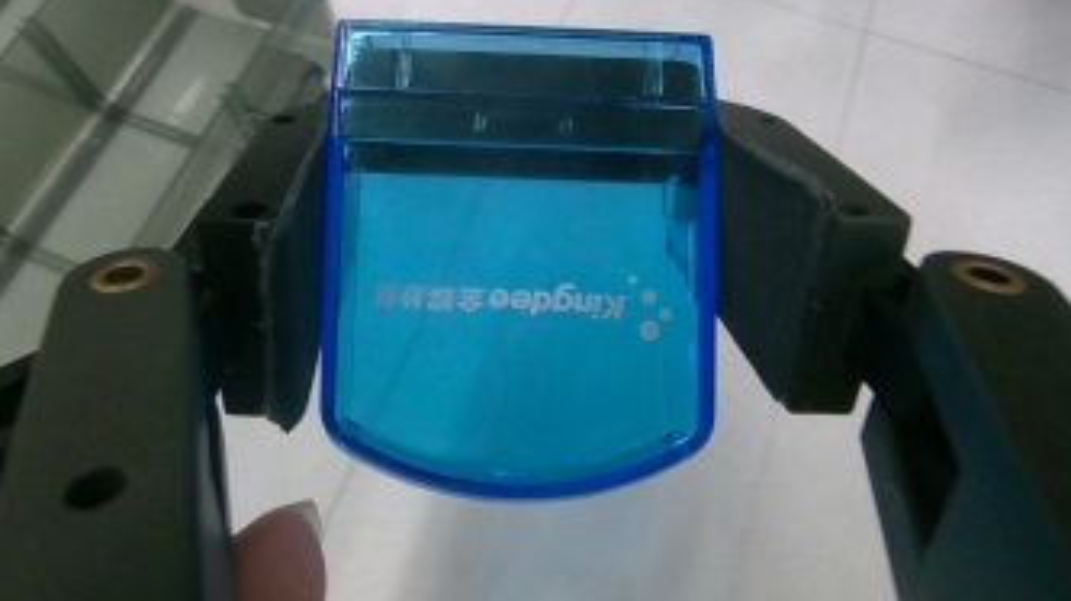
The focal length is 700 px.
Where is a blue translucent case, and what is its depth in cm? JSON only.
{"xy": [519, 303], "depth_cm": 8.1}
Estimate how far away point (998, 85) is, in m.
0.216
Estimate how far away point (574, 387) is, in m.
0.079
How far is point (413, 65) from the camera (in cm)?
8.5
